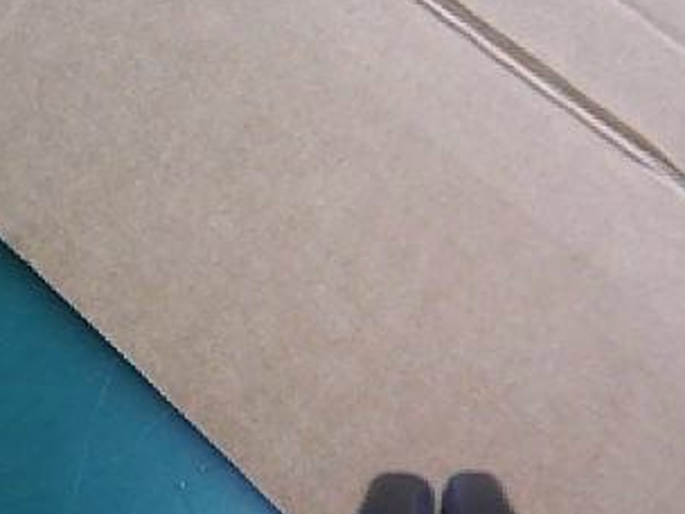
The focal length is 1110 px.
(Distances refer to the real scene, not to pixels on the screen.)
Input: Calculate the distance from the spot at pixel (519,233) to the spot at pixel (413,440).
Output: Around 2.0 in
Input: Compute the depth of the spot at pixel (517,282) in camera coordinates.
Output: Around 9.4 in
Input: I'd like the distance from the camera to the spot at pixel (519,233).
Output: Around 9.5 in
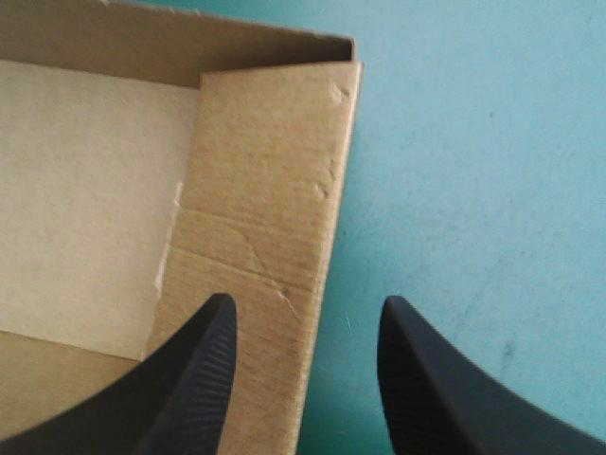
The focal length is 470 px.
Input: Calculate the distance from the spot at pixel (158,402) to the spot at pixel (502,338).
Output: Around 10.5 in
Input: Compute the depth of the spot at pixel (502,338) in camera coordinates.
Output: Around 11.4 in
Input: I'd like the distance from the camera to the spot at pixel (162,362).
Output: Around 3.3 in
